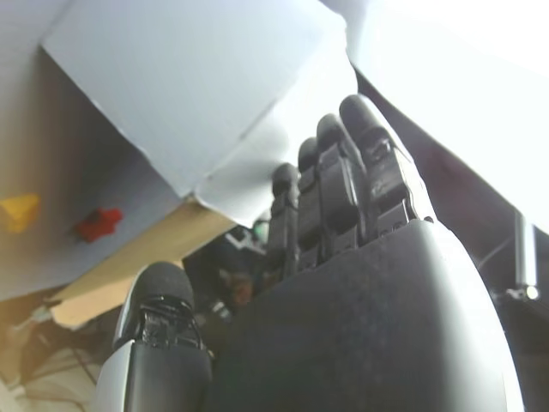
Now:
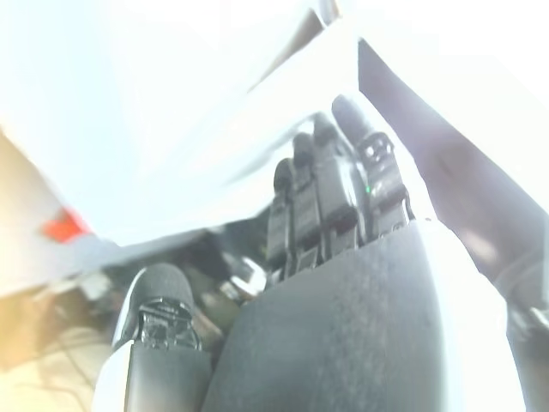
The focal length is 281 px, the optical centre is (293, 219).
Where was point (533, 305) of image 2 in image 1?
[509, 287]
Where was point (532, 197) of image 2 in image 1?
[497, 194]
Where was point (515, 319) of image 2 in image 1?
[495, 300]
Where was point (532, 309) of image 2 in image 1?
[508, 290]
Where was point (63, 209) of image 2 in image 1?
[93, 211]
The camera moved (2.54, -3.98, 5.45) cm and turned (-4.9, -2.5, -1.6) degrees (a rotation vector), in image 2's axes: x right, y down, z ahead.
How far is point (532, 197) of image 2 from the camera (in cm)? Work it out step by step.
Same point in image 1: (497, 194)
Lens distortion: small
With the camera's turn undone = (497, 194) rotated by (4.9, 2.5, 1.6) degrees = (520, 174)
Shift in y = 174 - 197 = -23 px
Pixels from centre = 174 - 219 = -45 px
Depth = (focal length · move down - pixels from centre · move ahead) / shift = (281 · (-3.98) - (-45) · 5.45) / (-23) = (-1118.38 - (-245.25)) / (-23) = -873.13 / (-23) = 38.0 cm
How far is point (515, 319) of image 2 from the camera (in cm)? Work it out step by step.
Same point in image 1: (495, 300)
Lens distortion: small
With the camera's turn undone = (495, 300) rotated by (4.9, 2.5, 1.6) degrees = (507, 283)
Shift in y = 283 - 319 = -36 px
Pixels from centre = 283 - 219 = 64 px
Depth = (focal length · move down - pixels from centre · move ahead) / shift = (281 · (-3.98) - 64 · 5.45) / (-36) = (-1118.38 - 348.8) / (-36) = -1467.18 / (-36) = 40.8 cm
